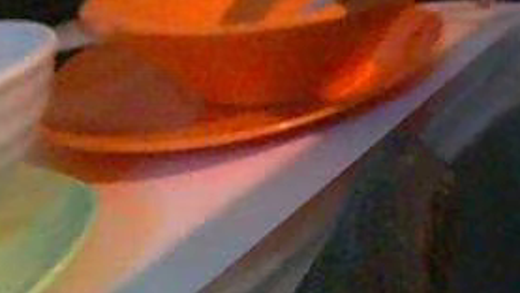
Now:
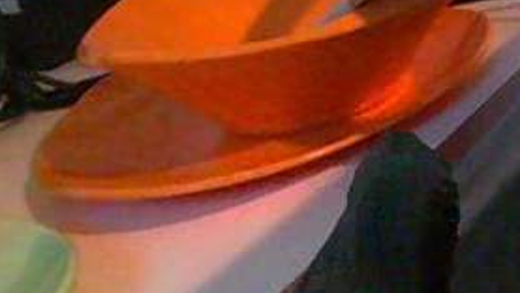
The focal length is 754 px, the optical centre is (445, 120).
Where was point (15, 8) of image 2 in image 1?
out of view
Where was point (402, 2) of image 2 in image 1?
[375, 0]
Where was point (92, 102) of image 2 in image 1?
[72, 71]
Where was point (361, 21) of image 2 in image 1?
[342, 11]
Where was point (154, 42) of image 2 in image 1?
[140, 18]
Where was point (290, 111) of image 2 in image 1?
[270, 86]
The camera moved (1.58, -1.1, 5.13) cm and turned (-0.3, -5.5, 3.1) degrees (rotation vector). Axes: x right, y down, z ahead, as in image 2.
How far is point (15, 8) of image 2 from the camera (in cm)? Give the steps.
Match in image 1: out of view, so can't triangulate
Estimated depth ≈ 57.2 cm
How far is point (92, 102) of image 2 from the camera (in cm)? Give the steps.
Match in image 1: (72, 71)
Lens distortion: small
Without the rotation = (72, 71) rotated by (0.3, 5.5, -3.1) degrees = (156, 87)
Shift in x = 156 - 92 = 64 px
Pixels from centre = 156 - 445 = -289 px
Depth = (focal length · move right - pixels from centre · move ahead) / shift = (754 · 1.58 - (-289) · 5.13) / 64 = (1191.32 - (-1482.57)) / 64 = 2673.89 / 64 = 41.8 cm
